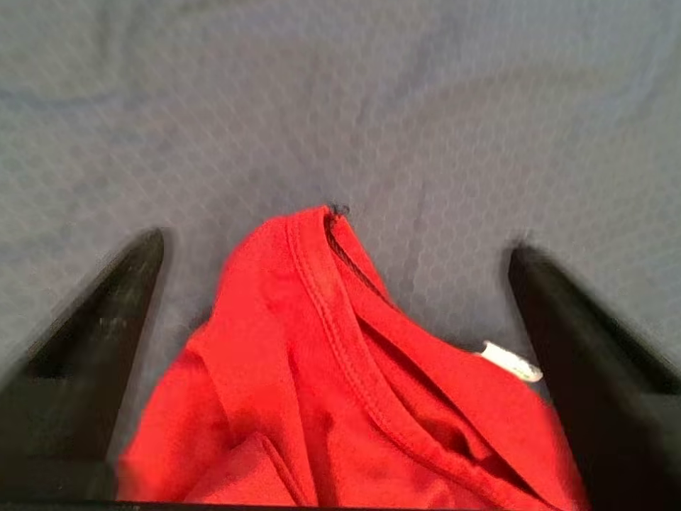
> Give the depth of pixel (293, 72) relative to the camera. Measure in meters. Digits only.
0.197
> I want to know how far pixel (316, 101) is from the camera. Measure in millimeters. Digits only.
200
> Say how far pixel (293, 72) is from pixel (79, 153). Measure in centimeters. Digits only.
9.4
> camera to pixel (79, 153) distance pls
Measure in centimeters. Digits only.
17.4
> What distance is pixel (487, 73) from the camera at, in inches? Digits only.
8.5
